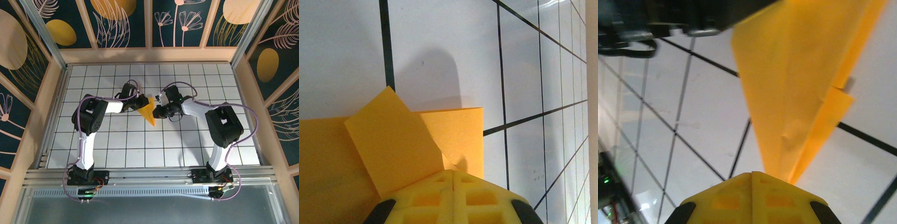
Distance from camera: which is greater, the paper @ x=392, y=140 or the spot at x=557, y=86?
the spot at x=557, y=86
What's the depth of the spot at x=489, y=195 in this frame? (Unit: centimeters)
about 7.0 cm
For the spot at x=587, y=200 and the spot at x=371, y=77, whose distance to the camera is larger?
the spot at x=587, y=200
